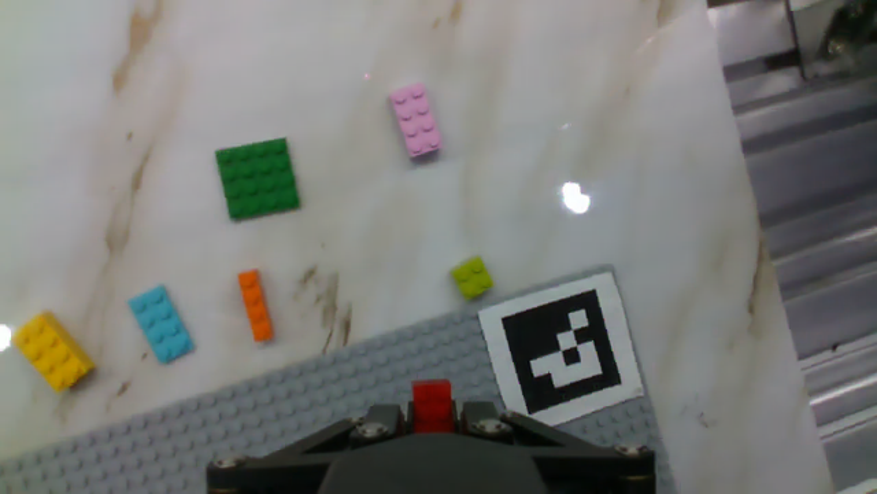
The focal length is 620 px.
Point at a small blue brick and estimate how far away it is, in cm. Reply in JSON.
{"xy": [151, 306], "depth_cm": 28.8}
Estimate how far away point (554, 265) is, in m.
0.314
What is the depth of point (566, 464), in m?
0.124
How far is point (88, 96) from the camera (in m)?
0.289
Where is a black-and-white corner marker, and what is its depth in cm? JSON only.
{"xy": [555, 330], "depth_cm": 31.0}
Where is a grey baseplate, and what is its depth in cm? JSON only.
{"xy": [144, 454], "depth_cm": 28.6}
